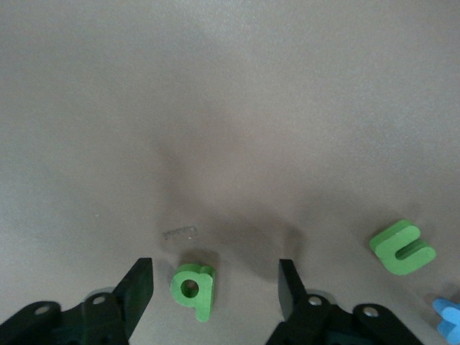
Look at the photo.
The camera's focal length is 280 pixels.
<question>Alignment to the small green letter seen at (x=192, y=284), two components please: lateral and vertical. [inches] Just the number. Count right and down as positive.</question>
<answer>[-0.5, 0.1]</answer>
